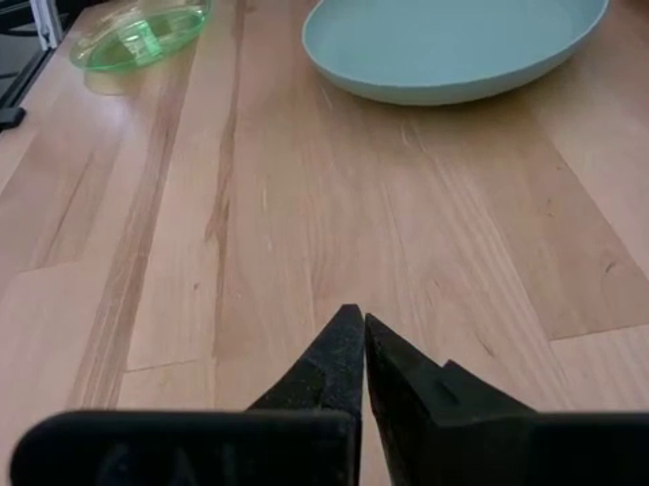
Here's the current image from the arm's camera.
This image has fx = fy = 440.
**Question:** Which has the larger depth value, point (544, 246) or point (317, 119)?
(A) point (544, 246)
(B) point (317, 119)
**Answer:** B

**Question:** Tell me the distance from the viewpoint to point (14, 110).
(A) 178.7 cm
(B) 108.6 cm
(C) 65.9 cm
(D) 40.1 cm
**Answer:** D

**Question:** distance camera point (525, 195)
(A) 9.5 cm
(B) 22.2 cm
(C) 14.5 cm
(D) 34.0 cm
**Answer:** B

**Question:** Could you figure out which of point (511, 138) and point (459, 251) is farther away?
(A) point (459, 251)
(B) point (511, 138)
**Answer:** B

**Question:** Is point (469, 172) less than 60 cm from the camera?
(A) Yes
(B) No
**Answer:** A

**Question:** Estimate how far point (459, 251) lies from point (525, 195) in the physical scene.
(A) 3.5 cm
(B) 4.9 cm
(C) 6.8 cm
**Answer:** B

